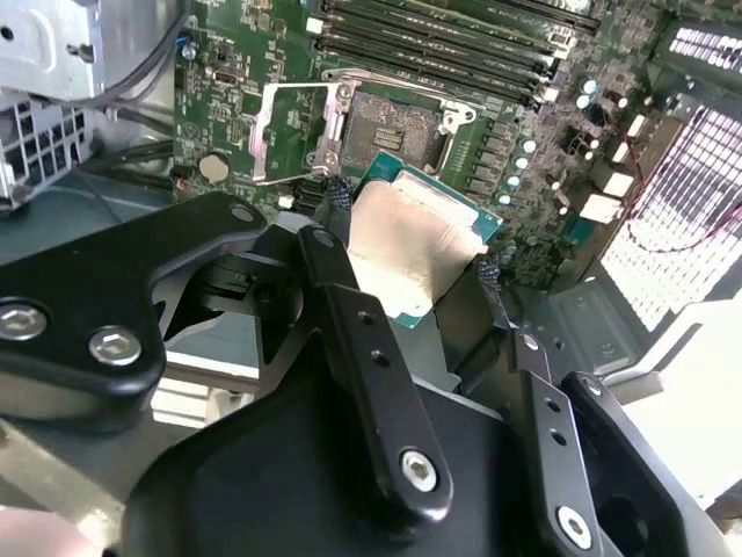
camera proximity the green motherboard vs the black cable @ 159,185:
The green motherboard
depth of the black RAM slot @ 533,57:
0.278 m
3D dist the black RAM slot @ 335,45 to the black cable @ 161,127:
0.140 m
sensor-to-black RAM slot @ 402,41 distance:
0.275 m
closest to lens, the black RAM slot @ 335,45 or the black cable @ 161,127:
The black RAM slot
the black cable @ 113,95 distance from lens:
0.239 m
